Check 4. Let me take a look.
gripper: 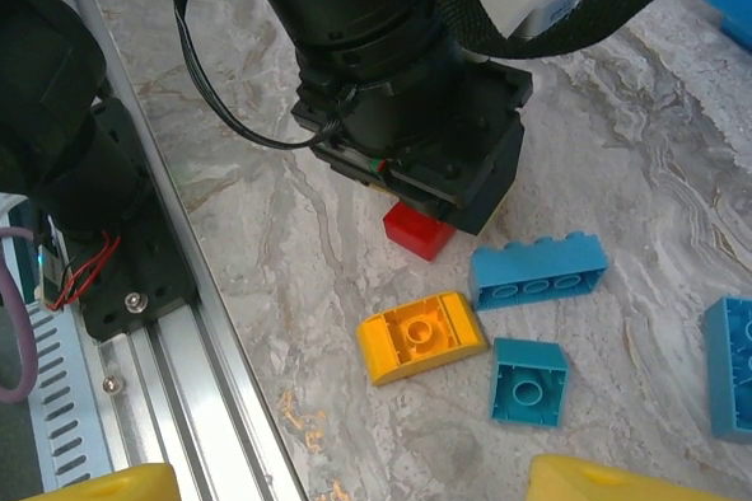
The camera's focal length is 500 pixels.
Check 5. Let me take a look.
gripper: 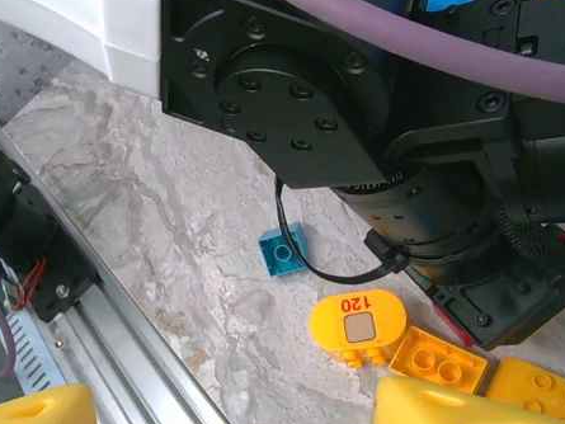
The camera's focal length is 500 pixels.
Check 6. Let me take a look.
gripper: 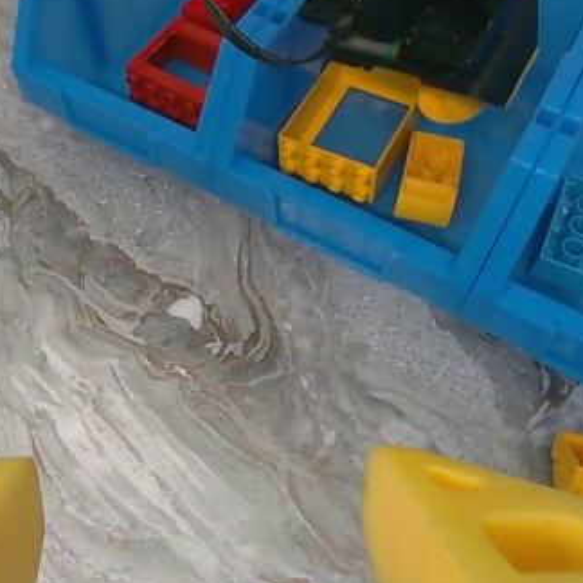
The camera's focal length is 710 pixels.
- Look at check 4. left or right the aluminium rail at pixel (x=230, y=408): Left
